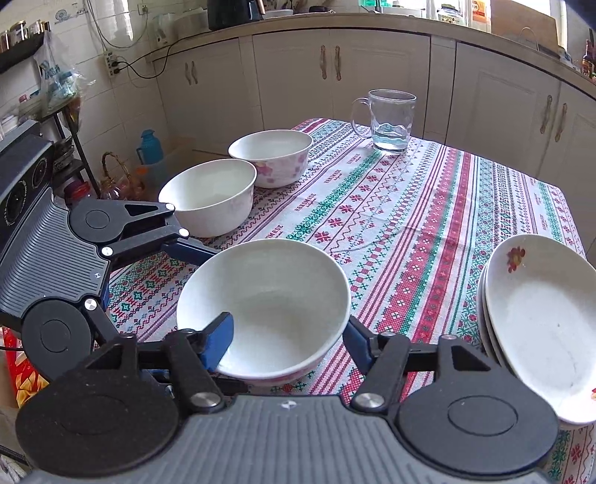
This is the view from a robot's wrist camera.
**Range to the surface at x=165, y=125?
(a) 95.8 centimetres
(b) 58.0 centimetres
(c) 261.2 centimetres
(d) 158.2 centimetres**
(d) 158.2 centimetres

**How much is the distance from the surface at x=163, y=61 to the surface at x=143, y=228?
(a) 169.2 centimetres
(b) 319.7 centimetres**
(a) 169.2 centimetres

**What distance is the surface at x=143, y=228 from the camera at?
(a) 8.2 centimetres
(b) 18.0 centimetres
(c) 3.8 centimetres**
(b) 18.0 centimetres

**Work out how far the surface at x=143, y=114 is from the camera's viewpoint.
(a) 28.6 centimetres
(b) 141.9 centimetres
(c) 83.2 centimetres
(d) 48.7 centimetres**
(b) 141.9 centimetres

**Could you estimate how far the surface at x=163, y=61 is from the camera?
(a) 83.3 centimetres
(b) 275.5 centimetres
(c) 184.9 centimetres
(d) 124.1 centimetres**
(d) 124.1 centimetres

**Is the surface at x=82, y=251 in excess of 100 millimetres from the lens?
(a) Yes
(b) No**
(a) Yes

